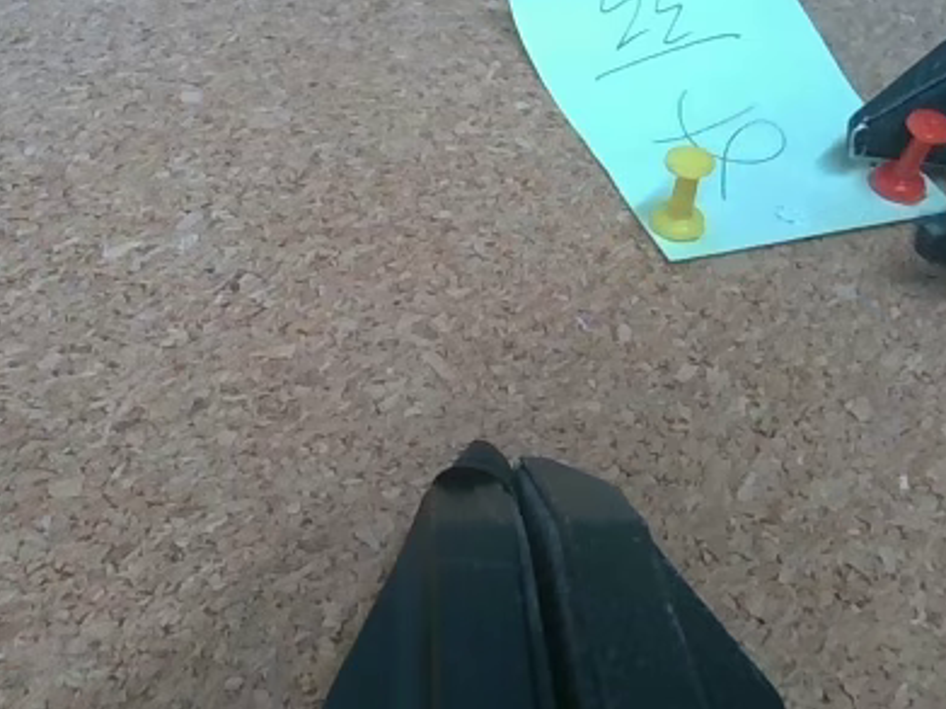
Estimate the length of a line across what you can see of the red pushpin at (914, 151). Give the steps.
True size ≈ 1.4 cm
Edges: (890, 200), (934, 111)
Apparent size = sqrt((934 - 890)^2 + (200 - 111)^2) = 99 px
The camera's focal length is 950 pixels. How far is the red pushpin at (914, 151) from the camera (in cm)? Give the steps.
Distance from the camera = focal length * true size / apparent size = 950 * 1.4 / 99 = 13.4 cm
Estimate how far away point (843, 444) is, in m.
0.12
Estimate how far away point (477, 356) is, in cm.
11.9
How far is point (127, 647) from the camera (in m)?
0.09
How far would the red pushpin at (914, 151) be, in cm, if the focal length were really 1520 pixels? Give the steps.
Distance from the camera = focal length * true size / apparent size = 1520 * 1.4 / 99 = 21.5 cm
